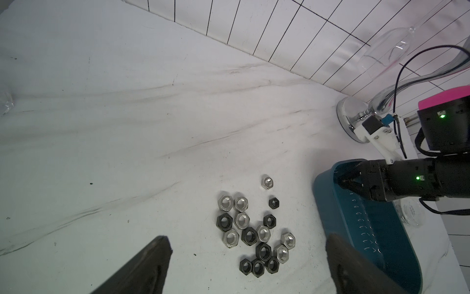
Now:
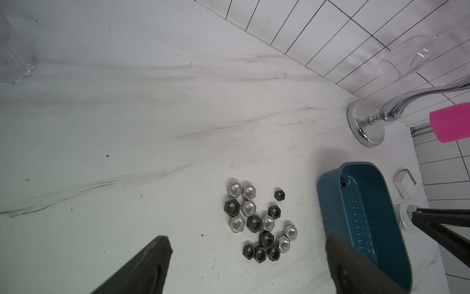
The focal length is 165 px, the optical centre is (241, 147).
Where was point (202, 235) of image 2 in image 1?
[194, 255]
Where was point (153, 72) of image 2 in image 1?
[135, 94]
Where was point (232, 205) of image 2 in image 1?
[224, 219]
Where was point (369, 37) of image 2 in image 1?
[348, 35]
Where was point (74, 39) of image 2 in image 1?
[53, 72]
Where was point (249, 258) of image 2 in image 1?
[246, 273]
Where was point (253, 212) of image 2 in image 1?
[247, 224]
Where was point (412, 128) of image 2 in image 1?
[406, 119]
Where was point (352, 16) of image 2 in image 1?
[328, 18]
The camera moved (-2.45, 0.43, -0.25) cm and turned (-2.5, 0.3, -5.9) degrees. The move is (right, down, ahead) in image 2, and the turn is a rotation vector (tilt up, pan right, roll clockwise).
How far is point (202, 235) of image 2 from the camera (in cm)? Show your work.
Same point in image 1: (194, 255)
Lens distortion: small, but non-square pixels can throw off triangulation
Depth ≈ 24.8 cm
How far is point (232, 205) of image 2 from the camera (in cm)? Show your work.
Same point in image 1: (224, 219)
Lens distortion: small
Without the rotation = (224, 219) rotated by (2.5, -0.3, 5.9) degrees = (217, 209)
Shift in x = 217 - 232 = -15 px
Pixels from centre = 217 - 241 = -24 px
Depth = (focal length × move right - pixels from centre × move ahead) / shift = (165 × (-2.45) - (-24) × (-0.25)) / (-15) = (-404.25 - 6) / (-15) = -410.25 / (-15) = 27.4 cm
